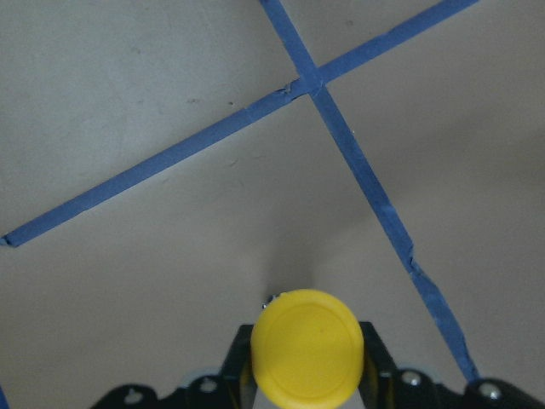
Q1. How do I get my jaws over to the yellow cap at 307,336? Need all three directions. (in meters)
A1. 0.000 metres to the right, 0.013 metres up, 0.019 metres back

